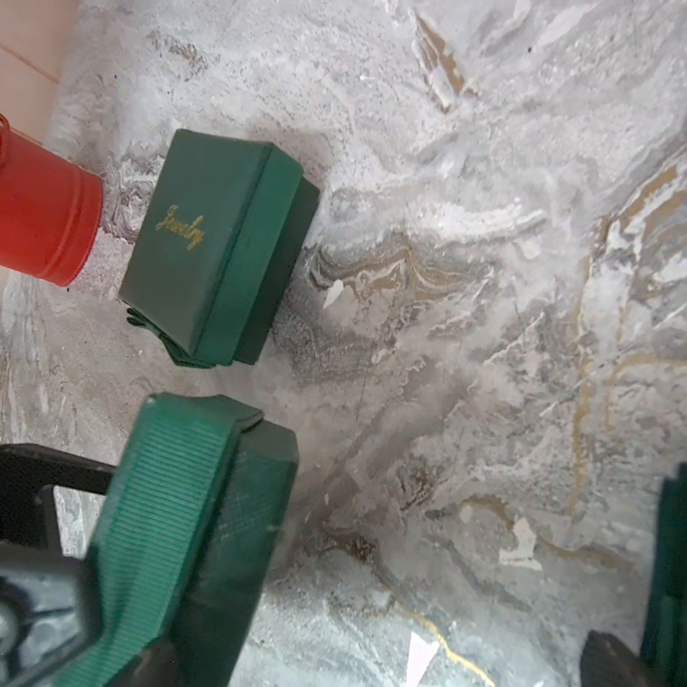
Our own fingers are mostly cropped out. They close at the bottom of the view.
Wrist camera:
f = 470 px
Q1. hey which is nearer the gripper tips, the small white scrap at (x=421, y=648) or the green box at (x=234, y=196)?
A1. The small white scrap

